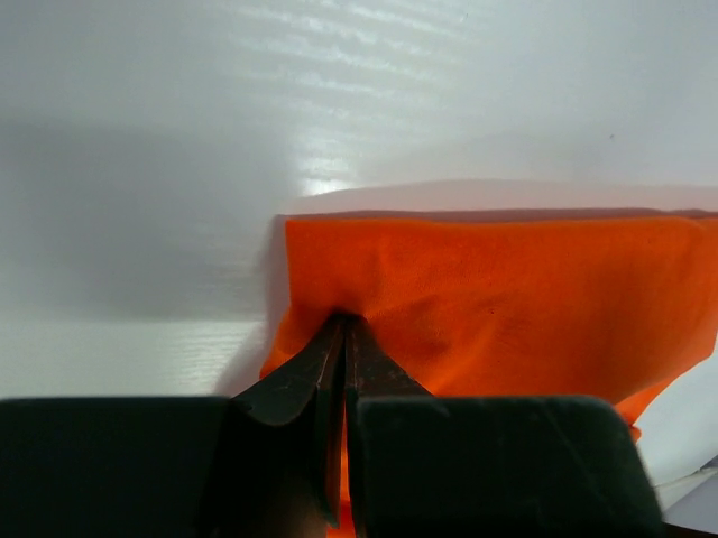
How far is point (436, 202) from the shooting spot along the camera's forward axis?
135 mm

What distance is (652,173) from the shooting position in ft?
0.534

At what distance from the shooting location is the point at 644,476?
0.031 meters

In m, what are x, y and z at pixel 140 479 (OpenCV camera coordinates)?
(-0.015, 0.014, 0.030)

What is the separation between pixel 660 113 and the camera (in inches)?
5.69

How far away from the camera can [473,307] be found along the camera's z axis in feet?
0.539

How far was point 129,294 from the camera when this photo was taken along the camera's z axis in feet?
0.389

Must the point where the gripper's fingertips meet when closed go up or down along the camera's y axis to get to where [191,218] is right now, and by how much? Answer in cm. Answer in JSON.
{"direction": "up", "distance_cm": 3.1}

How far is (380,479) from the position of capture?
0.101 feet

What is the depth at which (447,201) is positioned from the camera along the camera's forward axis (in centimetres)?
13.6

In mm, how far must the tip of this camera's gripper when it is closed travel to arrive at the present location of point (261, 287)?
32

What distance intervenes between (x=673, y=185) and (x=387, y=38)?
14.0 centimetres

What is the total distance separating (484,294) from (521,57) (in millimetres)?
80

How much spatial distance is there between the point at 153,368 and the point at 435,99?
0.116 metres

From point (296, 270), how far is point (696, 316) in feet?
0.764

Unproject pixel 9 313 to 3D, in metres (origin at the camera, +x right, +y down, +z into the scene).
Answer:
(-0.090, 0.010, 0.110)

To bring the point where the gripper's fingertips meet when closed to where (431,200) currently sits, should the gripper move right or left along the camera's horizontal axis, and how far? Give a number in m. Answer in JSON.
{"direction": "right", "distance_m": 0.027}

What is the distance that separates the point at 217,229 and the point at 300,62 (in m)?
0.047

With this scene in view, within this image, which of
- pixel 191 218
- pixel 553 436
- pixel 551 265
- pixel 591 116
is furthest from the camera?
pixel 551 265

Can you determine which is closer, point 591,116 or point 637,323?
point 591,116

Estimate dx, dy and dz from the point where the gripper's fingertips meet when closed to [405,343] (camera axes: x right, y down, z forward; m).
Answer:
(0.022, 0.009, 0.011)

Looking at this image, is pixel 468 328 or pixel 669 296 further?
pixel 669 296

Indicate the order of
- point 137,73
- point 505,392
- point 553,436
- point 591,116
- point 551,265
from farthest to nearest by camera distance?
point 505,392, point 551,265, point 591,116, point 137,73, point 553,436

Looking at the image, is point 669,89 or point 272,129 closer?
point 272,129

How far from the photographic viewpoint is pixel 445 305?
158 millimetres

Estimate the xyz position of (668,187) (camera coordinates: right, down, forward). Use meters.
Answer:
(0.121, -0.035, 0.172)

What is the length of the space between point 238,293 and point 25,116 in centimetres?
6.5
